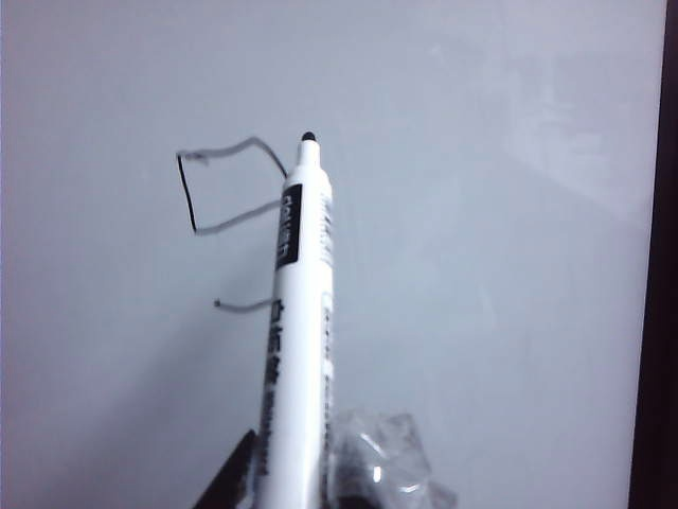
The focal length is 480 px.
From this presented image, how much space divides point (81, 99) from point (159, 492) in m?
0.356

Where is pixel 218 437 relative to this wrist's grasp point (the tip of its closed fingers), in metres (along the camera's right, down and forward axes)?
(-0.102, 0.124, 0.327)

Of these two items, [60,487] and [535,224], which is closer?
[535,224]

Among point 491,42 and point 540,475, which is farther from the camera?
point 540,475

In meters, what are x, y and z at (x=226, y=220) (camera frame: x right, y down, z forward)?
(-0.085, -0.024, 0.345)

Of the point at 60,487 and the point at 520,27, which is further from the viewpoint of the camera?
the point at 60,487

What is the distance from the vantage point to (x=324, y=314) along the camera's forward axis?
111 millimetres

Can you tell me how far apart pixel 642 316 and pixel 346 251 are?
208 millimetres

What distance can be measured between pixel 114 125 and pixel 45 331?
0.190 meters

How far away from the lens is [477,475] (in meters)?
0.402

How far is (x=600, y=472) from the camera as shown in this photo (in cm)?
38.4

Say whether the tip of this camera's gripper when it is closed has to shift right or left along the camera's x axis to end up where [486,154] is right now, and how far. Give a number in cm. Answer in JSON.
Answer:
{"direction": "right", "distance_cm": 9.9}

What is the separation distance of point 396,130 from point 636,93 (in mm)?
140

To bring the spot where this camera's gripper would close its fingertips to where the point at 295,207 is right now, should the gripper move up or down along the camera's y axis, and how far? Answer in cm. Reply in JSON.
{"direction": "up", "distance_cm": 4.9}

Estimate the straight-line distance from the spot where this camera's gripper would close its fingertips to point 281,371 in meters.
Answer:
0.014

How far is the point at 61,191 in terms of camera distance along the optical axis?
1.142 ft

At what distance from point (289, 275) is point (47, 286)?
0.347 metres

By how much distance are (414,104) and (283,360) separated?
237 mm

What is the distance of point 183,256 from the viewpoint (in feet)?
1.179

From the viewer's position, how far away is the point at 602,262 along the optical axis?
0.323 meters

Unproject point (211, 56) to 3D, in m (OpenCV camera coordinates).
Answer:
(-0.084, -0.123, 0.303)

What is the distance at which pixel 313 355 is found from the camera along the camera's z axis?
102 millimetres

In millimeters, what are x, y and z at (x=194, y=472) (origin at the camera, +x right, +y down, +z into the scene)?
(-138, 200, 443)

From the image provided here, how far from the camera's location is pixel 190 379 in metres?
0.402

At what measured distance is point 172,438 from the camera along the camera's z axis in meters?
0.430
